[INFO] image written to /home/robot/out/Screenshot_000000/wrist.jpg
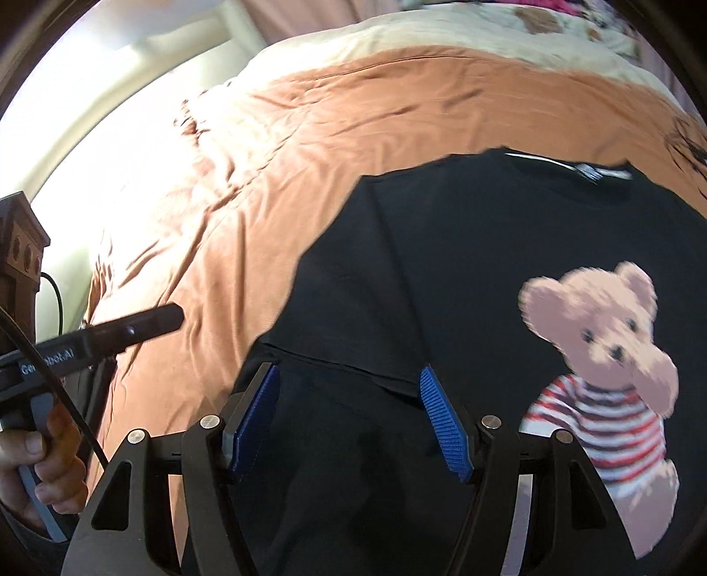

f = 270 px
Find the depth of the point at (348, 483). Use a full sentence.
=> Looking through the camera, the point at (348, 483) is about 16.8 cm away.
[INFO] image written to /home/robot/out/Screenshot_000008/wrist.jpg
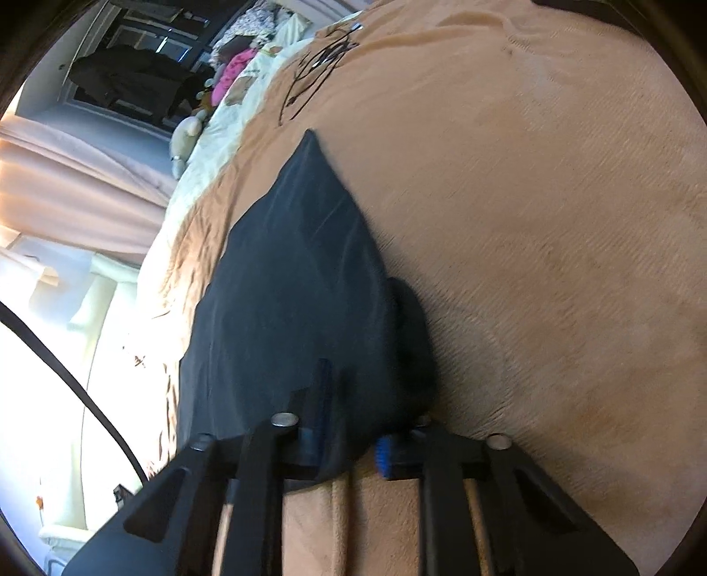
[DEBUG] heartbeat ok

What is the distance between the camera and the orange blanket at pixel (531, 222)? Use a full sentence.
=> The orange blanket at pixel (531, 222) lies at roughly 11.3 cm from the camera.
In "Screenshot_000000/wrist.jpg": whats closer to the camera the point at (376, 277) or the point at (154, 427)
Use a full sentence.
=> Looking at the point at (376, 277) and the point at (154, 427), what sits nearer the lens is the point at (376, 277).
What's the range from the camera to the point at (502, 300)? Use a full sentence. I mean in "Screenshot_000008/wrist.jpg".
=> The range from the camera to the point at (502, 300) is 11.7 cm.
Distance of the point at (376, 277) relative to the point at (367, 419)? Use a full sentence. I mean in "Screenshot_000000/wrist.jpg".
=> The point at (367, 419) and the point at (376, 277) are 11.6 cm apart.
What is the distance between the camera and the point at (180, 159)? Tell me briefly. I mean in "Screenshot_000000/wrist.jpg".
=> The depth at the point at (180, 159) is 57.4 cm.
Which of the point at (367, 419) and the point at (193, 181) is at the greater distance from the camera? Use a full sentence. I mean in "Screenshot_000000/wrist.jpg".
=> Between the point at (367, 419) and the point at (193, 181), the one lying at greater depth is the point at (193, 181).
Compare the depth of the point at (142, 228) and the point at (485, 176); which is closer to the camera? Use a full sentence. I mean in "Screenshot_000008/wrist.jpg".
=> For the point at (142, 228) versus the point at (485, 176), closer to the camera is the point at (485, 176).
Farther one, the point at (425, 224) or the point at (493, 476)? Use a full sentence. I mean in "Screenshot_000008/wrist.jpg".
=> Of the point at (425, 224) and the point at (493, 476), the camera is farther from the point at (425, 224).
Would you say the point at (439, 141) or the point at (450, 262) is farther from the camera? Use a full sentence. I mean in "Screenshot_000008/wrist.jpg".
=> Between the point at (439, 141) and the point at (450, 262), the more distant from the lens is the point at (439, 141).
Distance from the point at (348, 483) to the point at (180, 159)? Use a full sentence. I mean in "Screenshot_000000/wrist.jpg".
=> The segment joining the point at (180, 159) and the point at (348, 483) has a length of 78.3 cm.
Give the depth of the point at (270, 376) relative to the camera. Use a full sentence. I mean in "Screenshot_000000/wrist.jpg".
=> The range from the camera to the point at (270, 376) is 11.2 cm.
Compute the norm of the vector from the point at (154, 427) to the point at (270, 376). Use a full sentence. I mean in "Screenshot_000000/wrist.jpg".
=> Measured in 3D, the distance from the point at (154, 427) to the point at (270, 376) is 36.6 cm.
